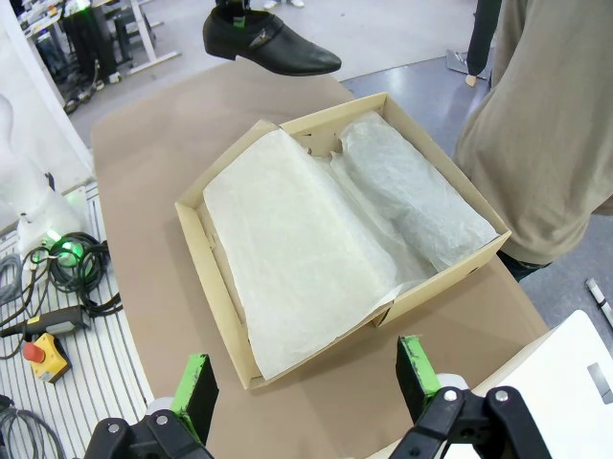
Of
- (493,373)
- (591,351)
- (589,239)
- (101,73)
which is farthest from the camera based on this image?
(101,73)

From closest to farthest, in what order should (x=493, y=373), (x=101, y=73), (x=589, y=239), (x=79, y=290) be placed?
(x=493, y=373) < (x=79, y=290) < (x=589, y=239) < (x=101, y=73)

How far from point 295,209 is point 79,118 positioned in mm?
2713

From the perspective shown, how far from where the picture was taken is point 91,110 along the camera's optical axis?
2285 mm

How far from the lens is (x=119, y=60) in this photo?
247.2 cm

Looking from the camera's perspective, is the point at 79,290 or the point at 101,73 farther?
the point at 101,73

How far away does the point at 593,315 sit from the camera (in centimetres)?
111.4

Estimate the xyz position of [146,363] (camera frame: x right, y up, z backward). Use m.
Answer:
(-0.247, -0.197, -0.497)

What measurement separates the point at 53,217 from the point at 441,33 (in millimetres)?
2632

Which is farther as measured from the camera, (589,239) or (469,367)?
(589,239)

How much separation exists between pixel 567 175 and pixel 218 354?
0.564 meters

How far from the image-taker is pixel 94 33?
6.538 feet

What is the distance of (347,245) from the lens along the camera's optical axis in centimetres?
39.6

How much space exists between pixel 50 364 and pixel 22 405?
17.5 centimetres

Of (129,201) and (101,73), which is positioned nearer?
(129,201)

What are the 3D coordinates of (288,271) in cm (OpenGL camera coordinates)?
(-1.5, -3.6, -41.6)

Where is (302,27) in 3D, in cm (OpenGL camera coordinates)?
(0.9, 171.6, -245.3)

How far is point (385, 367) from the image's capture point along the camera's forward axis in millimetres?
435

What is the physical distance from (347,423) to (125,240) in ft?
1.683

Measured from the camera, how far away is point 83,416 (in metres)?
0.503

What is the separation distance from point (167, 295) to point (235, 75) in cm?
58.6

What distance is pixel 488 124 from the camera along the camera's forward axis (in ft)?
1.604

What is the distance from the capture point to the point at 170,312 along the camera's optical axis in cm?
53.3
